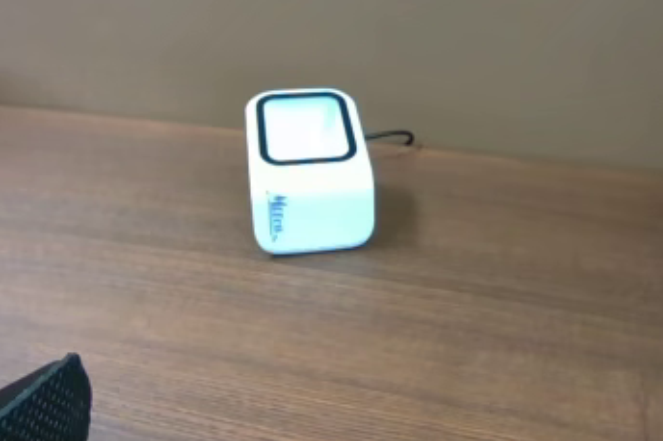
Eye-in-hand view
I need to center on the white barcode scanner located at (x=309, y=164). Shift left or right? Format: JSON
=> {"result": "left"}
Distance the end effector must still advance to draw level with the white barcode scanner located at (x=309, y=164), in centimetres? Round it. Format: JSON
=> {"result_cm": 35}
